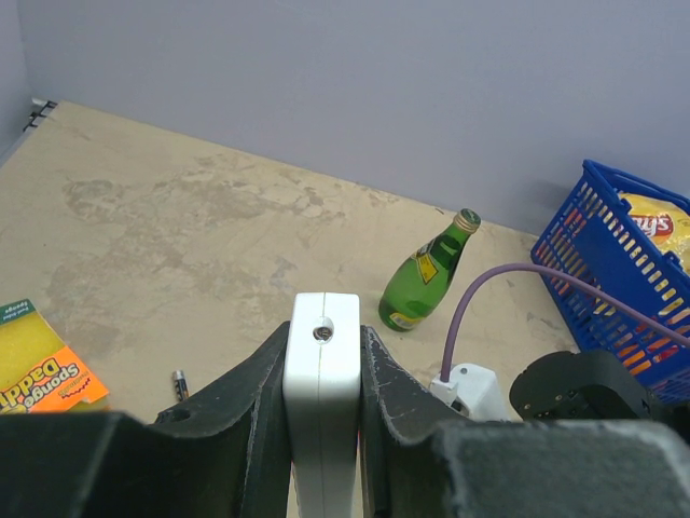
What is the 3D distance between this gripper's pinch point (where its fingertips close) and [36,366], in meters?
0.299

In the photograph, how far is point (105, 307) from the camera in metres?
0.428

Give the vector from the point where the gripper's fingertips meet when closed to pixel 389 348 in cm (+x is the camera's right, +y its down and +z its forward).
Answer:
(5.7, 8.5, 39.0)

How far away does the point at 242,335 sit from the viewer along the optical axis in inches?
18.42

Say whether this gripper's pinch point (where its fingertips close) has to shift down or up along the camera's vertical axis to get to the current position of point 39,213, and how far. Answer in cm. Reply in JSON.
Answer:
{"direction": "up", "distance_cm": 8.1}

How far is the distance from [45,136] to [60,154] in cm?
4.3

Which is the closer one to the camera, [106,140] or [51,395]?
[51,395]

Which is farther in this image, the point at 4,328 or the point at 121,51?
the point at 121,51

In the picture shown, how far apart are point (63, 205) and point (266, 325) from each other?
283 mm

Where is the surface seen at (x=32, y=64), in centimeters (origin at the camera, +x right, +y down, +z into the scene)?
(-45.3, -28.1, 59.0)

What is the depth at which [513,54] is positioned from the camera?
63.9cm

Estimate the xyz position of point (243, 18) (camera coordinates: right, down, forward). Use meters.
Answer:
(-0.150, -0.335, 0.573)

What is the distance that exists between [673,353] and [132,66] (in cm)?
84.9

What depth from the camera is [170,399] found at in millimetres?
391

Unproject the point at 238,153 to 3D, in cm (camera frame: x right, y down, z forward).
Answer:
(-19.0, -18.2, 70.5)

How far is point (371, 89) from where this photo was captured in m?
0.661

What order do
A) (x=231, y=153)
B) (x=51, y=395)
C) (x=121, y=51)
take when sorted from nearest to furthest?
1. (x=51, y=395)
2. (x=121, y=51)
3. (x=231, y=153)

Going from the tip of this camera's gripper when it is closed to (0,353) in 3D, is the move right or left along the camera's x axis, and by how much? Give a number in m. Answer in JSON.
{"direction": "left", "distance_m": 0.261}

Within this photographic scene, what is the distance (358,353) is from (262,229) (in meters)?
0.514

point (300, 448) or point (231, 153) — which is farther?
point (231, 153)

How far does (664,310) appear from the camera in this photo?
1.840 ft

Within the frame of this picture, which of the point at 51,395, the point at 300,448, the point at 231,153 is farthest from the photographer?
the point at 231,153

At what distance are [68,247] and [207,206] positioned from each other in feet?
0.594

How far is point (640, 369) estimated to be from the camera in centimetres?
58.9

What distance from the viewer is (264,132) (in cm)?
69.7

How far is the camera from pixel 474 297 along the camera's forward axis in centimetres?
68.1

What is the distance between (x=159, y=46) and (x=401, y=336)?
528 mm
